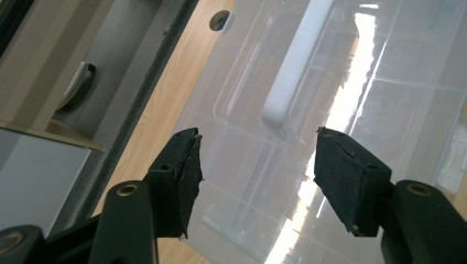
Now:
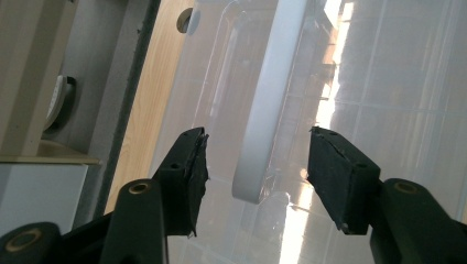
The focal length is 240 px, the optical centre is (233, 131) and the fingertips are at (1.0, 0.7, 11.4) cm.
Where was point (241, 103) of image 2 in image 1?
[259, 100]
